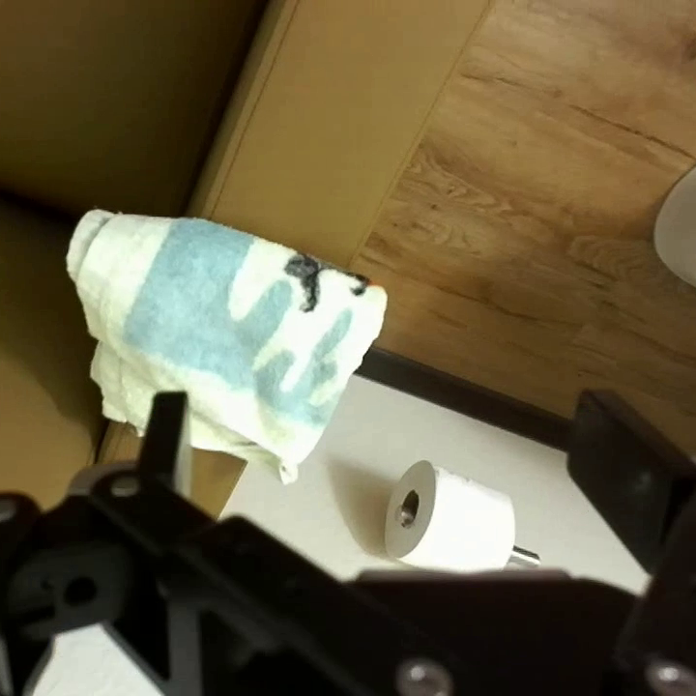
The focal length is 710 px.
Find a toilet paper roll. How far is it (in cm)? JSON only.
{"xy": [450, 517], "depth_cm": 81.1}
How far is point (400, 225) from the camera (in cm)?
115.9
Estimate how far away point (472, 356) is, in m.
1.294
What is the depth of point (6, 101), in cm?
61.0
